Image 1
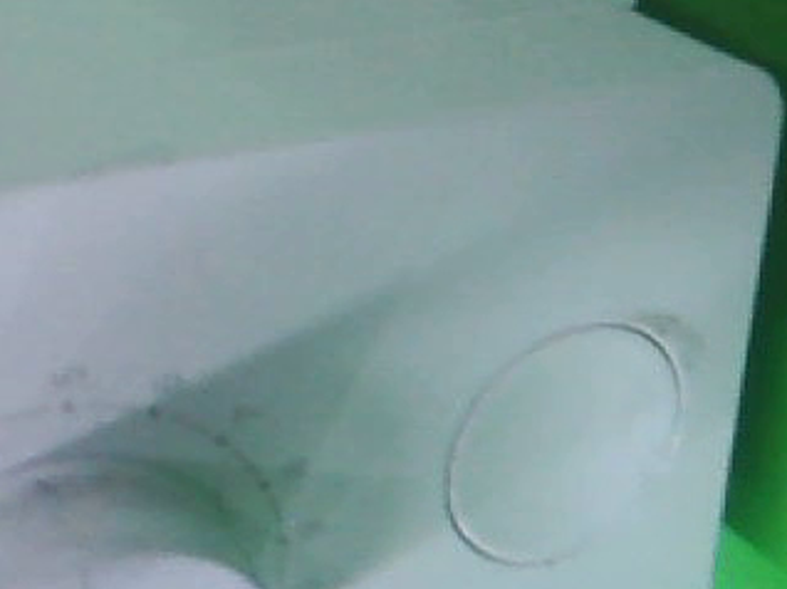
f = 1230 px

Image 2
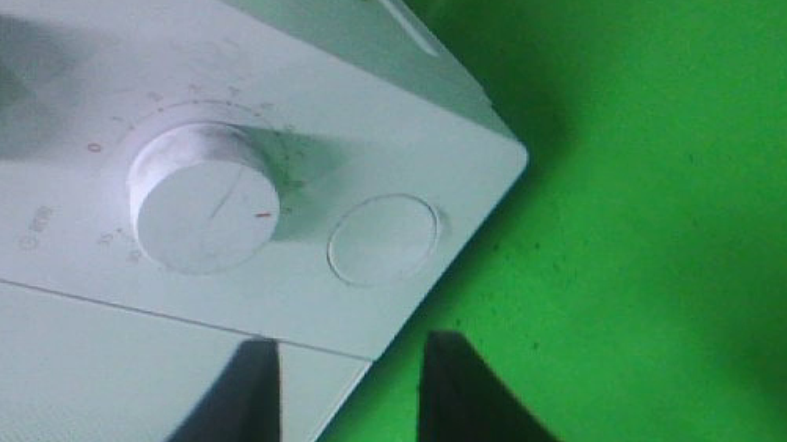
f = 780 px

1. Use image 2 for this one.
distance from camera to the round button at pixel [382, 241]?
23.3 cm
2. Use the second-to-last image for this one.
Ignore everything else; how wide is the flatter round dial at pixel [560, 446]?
3.3 cm
